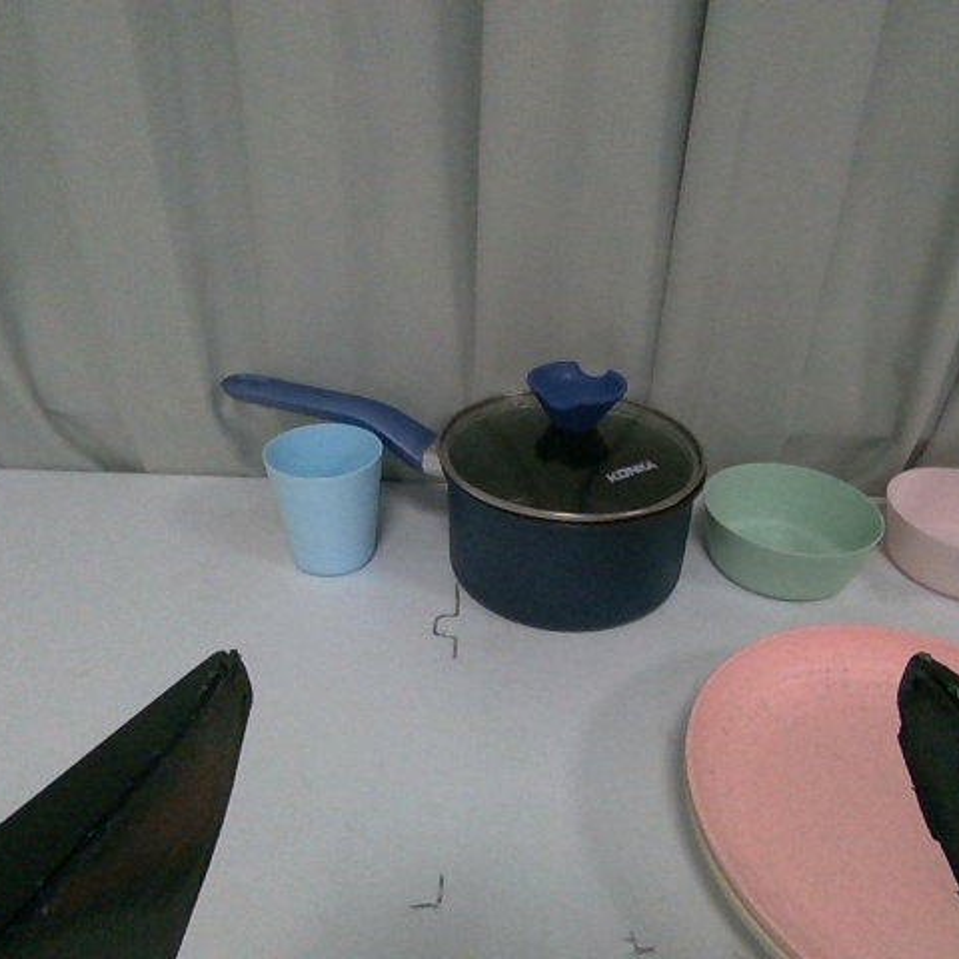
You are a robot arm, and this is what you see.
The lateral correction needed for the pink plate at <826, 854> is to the right.
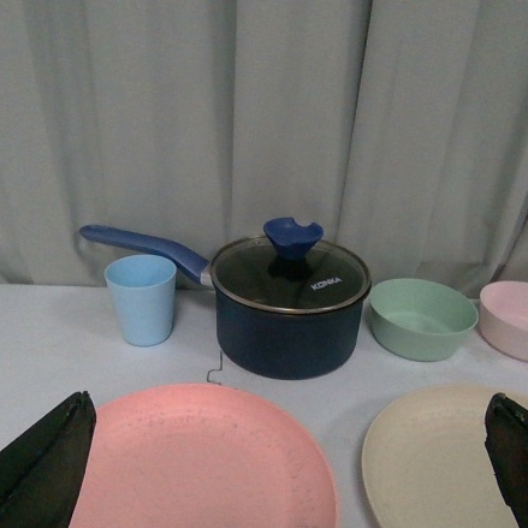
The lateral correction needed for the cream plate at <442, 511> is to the right.
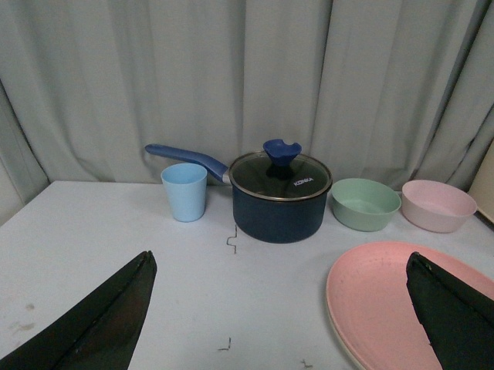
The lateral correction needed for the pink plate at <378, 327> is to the right.
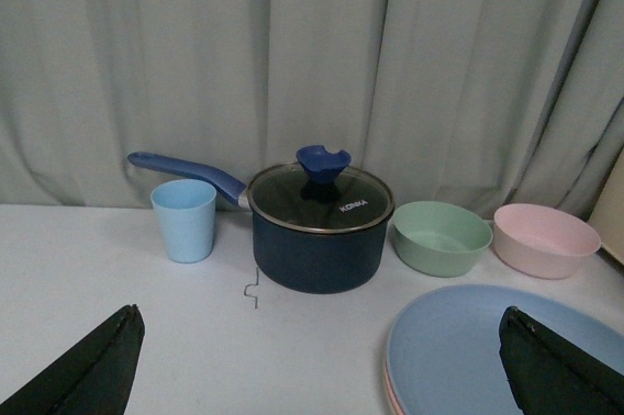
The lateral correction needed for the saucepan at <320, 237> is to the right.
